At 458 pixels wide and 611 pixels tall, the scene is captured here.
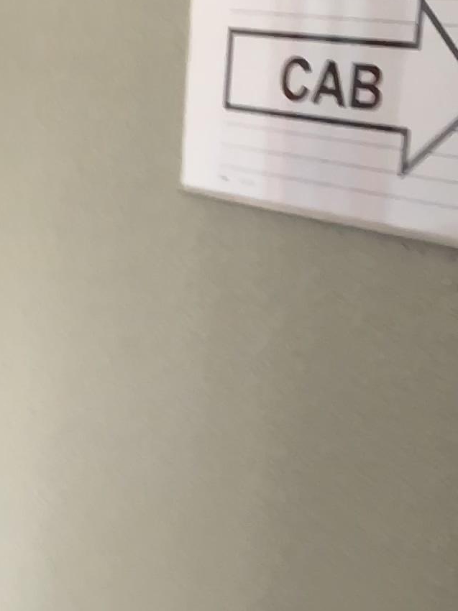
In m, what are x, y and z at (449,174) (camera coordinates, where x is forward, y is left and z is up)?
(0.61, -0.12, 0.07)

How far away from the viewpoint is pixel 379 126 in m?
0.63

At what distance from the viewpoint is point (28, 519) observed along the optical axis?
0.89m

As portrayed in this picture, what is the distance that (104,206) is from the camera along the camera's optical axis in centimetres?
79

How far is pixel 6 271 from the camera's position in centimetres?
87

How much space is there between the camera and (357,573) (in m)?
0.69

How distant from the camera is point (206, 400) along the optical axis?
751 millimetres

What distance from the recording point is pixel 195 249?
74cm

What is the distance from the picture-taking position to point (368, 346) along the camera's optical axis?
66 centimetres

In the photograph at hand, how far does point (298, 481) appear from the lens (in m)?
0.71

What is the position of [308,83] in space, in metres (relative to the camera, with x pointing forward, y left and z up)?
(0.66, -0.05, 0.13)
